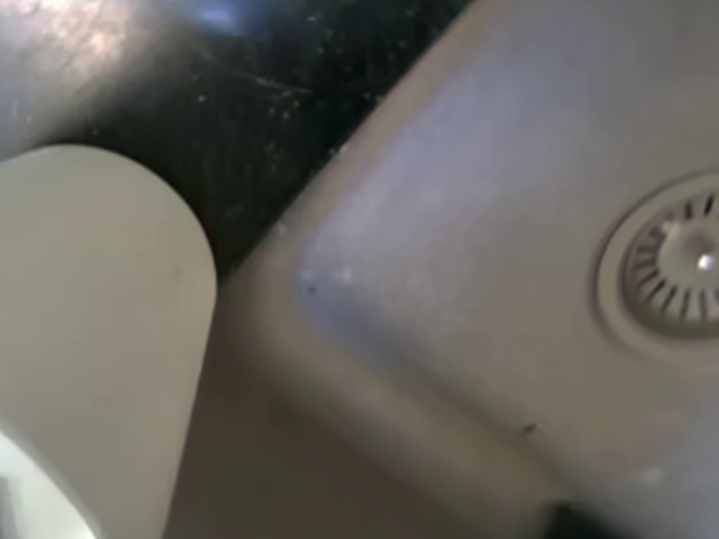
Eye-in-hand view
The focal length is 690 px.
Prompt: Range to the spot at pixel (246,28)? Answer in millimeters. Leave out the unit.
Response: 127

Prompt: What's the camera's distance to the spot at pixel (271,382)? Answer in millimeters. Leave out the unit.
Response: 173

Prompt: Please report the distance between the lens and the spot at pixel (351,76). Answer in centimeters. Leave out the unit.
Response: 13.2

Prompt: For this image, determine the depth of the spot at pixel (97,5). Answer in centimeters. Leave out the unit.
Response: 12.5

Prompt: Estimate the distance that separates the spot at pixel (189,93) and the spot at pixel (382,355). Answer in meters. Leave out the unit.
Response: 0.077

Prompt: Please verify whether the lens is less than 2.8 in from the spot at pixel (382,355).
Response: No

